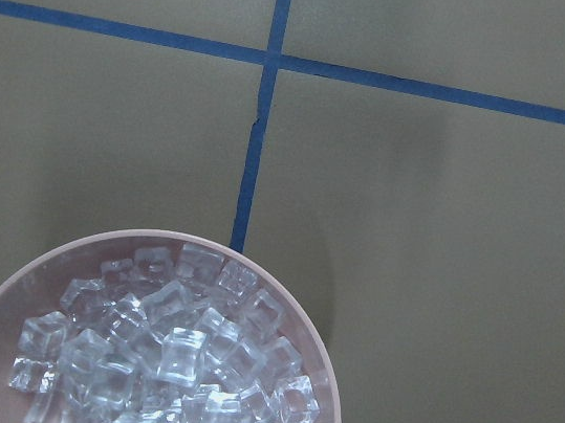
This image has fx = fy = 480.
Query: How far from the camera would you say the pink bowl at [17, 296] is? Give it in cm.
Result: About 25.7 centimetres.
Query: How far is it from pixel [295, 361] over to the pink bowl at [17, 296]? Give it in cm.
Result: About 16.1 centimetres.
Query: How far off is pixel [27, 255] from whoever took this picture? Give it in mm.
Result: About 337 millimetres.
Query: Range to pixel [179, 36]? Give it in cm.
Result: About 33.6 centimetres.
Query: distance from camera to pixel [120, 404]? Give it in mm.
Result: About 287 millimetres.
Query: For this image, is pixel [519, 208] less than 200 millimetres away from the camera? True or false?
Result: False.
